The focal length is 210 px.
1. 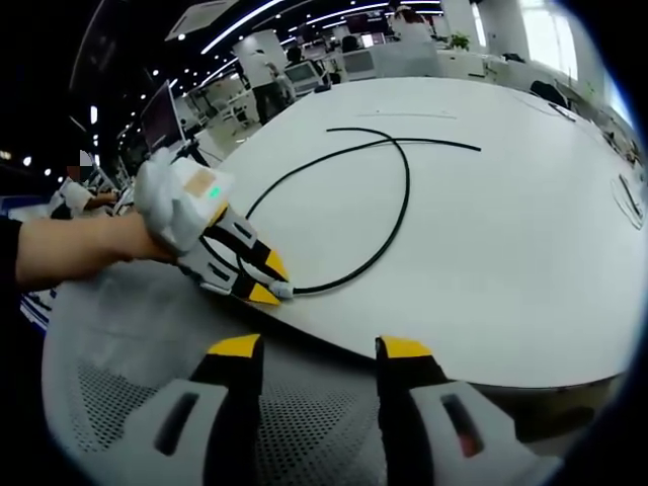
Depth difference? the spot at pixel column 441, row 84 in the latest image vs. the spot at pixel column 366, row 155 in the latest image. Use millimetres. 214
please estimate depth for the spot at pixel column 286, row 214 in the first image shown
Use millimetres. 355
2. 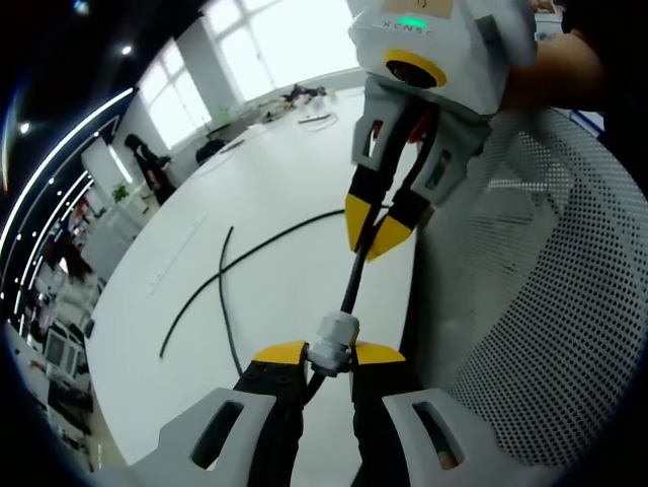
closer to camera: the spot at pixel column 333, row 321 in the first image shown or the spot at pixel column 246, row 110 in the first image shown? spot at pixel column 333, row 321 in the first image shown
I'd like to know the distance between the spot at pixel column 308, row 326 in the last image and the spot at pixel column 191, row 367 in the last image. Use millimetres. 213
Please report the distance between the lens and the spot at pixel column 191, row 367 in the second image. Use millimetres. 252
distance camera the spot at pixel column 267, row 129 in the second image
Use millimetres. 1088
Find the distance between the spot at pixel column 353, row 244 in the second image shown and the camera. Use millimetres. 165
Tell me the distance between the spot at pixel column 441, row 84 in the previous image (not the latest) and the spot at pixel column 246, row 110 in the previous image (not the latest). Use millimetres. 4506
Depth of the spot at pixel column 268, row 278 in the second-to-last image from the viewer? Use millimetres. 282
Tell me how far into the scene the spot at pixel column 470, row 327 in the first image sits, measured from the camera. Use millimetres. 163
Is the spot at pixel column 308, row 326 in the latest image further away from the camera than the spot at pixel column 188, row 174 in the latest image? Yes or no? no
